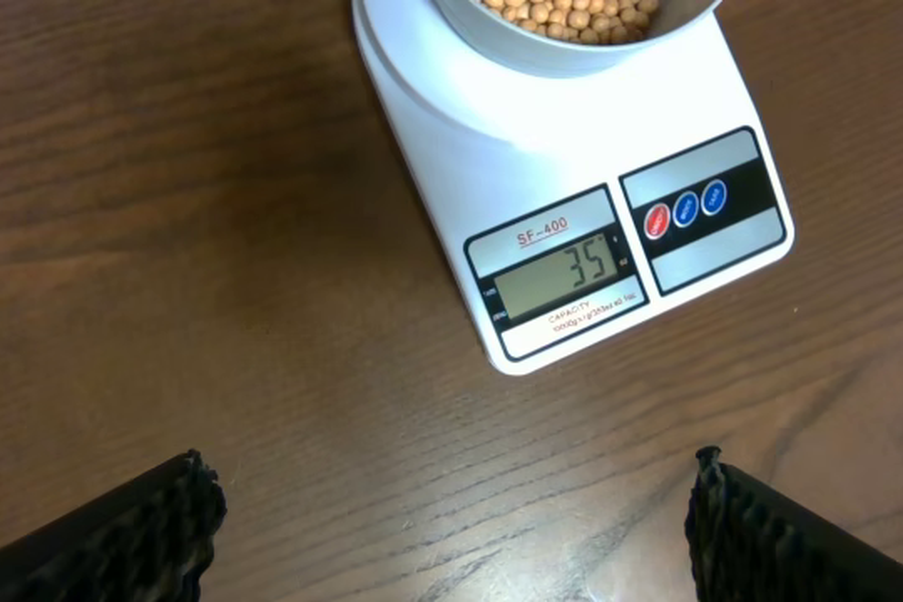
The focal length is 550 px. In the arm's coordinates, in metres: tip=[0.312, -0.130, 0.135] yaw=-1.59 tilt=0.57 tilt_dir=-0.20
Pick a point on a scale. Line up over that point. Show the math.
Scale: at (597, 183)
Going straight down, the gripper lands at: (417, 412)
Offset right in the image ~ 0.072 m
Offset up in the image ~ 0.097 m
Image right, in the arm's axes = (cos(yaw), sin(yaw)) = (cos(-1.59), sin(-1.59)) = (-0.019, -1.000)
Image up, in the arm's axes = (-sin(yaw), cos(yaw)) = (1.000, -0.019)
Move = offset right * image right + offset up * image up = 0.072 * (-0.019, -1.000) + 0.097 * (1.000, -0.019) = (0.096, -0.074) m
Goal = tip + move = (0.312, -0.130) + (0.096, -0.074) = (0.408, -0.204) m
Length of the move = sqrt(0.096**2 + (-0.074)**2) = 0.121 m
Lined up before moving (within 0.02 m)? 0.121 >= 0.02, so no
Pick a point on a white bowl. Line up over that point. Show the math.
White bowl: at (530, 52)
Going straight down, the gripper lands at: (417, 412)
Offset right in the image ~ 0.030 m
Offset up in the image ~ 0.122 m
Image right, in the arm's axes = (cos(yaw), sin(yaw)) = (cos(-1.59), sin(-1.59)) = (-0.019, -1.000)
Image up, in the arm's axes = (-sin(yaw), cos(yaw)) = (1.000, -0.019)
Move = offset right * image right + offset up * image up = 0.030 * (-0.019, -1.000) + 0.122 * (1.000, -0.019) = (0.121, -0.032) m
Goal = tip + move = (0.312, -0.130) + (0.121, -0.032) = (0.433, -0.162) m
Length of the move = sqrt(0.121**2 + (-0.032)**2) = 0.125 m
Lined up before moving (within 0.02 m)? 0.125 >= 0.02, so no
